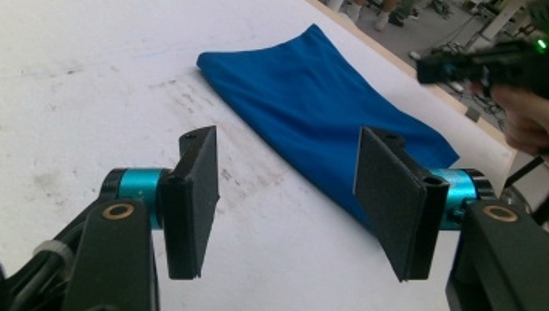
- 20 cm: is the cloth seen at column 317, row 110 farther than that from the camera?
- Yes.
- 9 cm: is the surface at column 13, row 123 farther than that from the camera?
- Yes.
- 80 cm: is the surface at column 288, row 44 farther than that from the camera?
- No.
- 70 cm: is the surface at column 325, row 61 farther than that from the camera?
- No.
